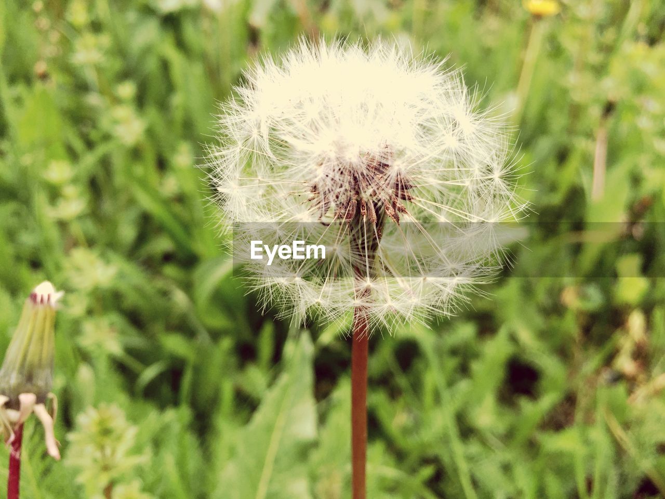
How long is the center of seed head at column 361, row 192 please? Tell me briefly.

1.4 cm or so.

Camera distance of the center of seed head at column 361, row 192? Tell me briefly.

That's 12.3 cm.

